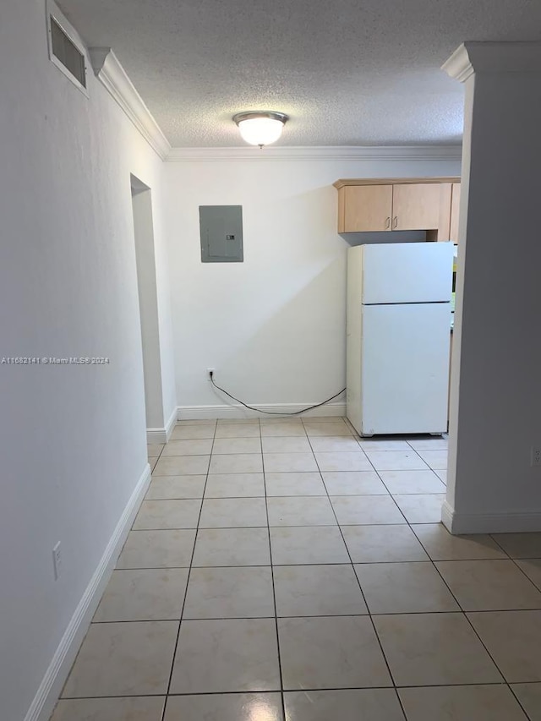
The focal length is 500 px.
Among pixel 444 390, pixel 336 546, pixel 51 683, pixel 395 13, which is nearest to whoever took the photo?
pixel 51 683

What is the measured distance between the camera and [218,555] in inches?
96.9

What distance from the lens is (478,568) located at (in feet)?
7.64

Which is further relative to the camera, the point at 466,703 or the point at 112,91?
the point at 112,91

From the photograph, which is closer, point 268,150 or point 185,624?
point 185,624

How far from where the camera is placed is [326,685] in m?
1.69

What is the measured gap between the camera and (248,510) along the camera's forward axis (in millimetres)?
2930

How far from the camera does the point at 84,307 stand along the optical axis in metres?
2.09

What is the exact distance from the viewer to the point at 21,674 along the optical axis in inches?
55.9

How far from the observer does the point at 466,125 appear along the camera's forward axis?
240 centimetres

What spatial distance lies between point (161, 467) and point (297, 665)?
2038 mm

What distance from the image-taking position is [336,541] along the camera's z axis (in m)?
2.58

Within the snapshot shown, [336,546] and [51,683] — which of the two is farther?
[336,546]

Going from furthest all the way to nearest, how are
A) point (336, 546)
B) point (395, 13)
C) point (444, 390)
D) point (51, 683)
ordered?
point (444, 390) > point (336, 546) > point (395, 13) > point (51, 683)

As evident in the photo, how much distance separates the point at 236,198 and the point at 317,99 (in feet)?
4.99

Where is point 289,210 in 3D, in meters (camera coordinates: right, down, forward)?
(0.17, -1.33, 4.42)

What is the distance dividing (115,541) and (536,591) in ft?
6.35

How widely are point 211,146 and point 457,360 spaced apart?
281 centimetres

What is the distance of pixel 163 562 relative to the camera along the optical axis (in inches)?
95.0

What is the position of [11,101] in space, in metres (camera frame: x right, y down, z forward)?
(-0.77, -0.77, 1.47)

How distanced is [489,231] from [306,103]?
56.2 inches

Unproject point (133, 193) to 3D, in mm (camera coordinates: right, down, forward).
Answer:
(-1011, -1233, 3680)

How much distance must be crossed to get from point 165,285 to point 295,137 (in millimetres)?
1597
